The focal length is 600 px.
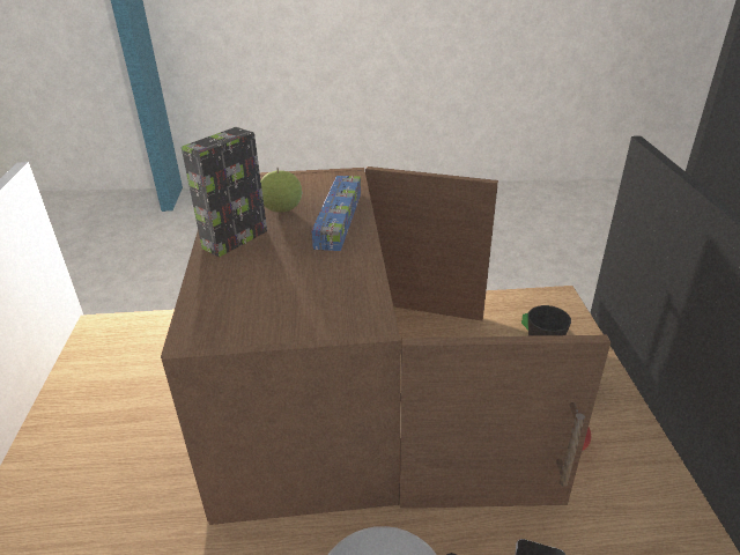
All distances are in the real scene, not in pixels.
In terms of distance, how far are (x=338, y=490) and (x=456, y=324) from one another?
498 millimetres

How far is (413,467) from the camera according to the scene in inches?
33.03

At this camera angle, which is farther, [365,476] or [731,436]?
[731,436]

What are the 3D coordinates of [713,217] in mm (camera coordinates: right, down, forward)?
(547, -95, 936)

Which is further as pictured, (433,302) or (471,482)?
(433,302)

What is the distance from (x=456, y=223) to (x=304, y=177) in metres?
0.30

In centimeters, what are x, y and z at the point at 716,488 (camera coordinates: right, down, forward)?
(57.1, 34.8, 97.0)

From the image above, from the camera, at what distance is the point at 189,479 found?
949mm

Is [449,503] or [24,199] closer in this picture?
[449,503]

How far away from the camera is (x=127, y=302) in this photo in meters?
2.65

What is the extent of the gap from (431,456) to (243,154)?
19.65 inches

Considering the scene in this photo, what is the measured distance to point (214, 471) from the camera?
0.82m

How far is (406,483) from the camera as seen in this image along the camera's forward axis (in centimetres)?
85.9

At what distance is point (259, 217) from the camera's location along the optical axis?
0.92m

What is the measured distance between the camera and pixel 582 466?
94.8 centimetres

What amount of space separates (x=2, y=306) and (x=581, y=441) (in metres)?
0.94

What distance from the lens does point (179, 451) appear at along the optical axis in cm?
99.5

